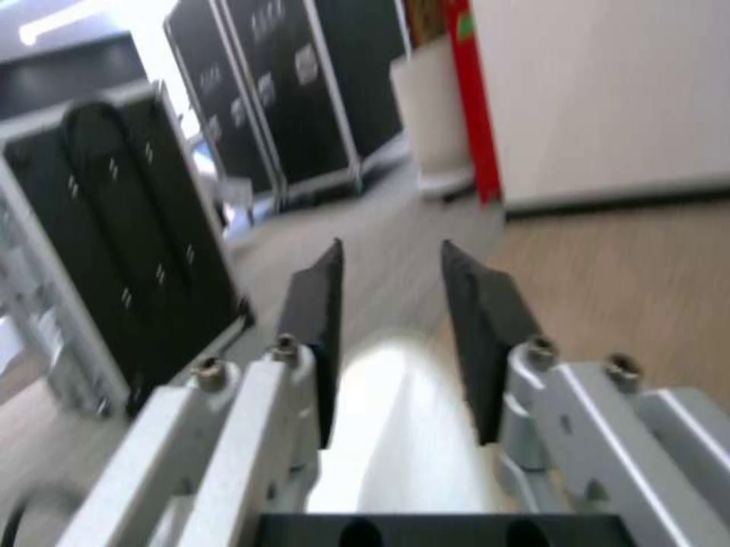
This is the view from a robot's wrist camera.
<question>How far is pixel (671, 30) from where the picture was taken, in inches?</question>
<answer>31.2 inches</answer>
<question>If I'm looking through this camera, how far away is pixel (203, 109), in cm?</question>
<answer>253.1 centimetres</answer>
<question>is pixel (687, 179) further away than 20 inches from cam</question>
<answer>Yes</answer>
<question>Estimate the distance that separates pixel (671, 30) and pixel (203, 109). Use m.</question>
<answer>2.534 metres</answer>
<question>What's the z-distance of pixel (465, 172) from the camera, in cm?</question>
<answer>146.0 centimetres</answer>
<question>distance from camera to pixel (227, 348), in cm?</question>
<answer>132.8 centimetres</answer>
